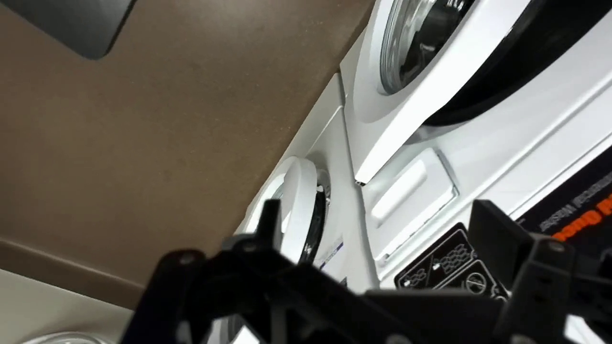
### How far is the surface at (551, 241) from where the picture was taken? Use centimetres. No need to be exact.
12 cm

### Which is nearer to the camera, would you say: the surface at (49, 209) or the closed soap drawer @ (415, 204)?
The closed soap drawer @ (415, 204)

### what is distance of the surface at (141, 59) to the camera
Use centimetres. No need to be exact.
115 cm

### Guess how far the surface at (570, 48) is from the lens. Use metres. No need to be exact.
0.34 m

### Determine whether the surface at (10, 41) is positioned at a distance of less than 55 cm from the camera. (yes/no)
No

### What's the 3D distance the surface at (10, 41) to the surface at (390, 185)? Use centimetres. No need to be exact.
131 cm

